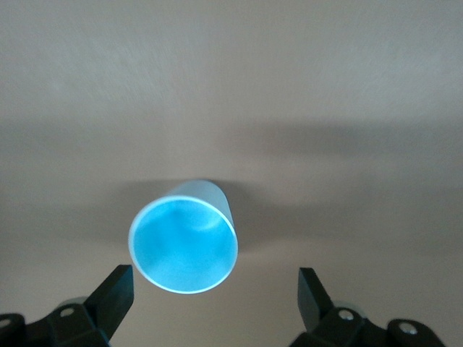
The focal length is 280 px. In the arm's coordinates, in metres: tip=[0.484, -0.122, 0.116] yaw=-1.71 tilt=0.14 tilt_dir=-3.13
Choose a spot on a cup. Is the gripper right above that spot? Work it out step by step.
Cup: at (182, 236)
Going straight down, the gripper lands at: (220, 213)
Offset right in the image ≈ -0.036 m
Offset up in the image ≈ -0.016 m
Image right, in the arm's axes = (cos(yaw), sin(yaw)) = (cos(-1.71), sin(-1.71)) = (-0.139, -0.990)
Image up, in the arm's axes = (-sin(yaw), cos(yaw)) = (0.990, -0.139)
Move = offset right × image right + offset up × image up = -0.036 × (-0.139, -0.990) + (-0.016) × (0.990, -0.139) = (-0.011, 0.038) m
Goal = tip + move = (0.484, -0.122) + (-0.011, 0.038) = (0.473, -0.084) m
Length of the move = √((-0.011)² + 0.038²) = 0.040 m
Lined up (within 0.02 m)? 0.040 ≥ 0.02, so no
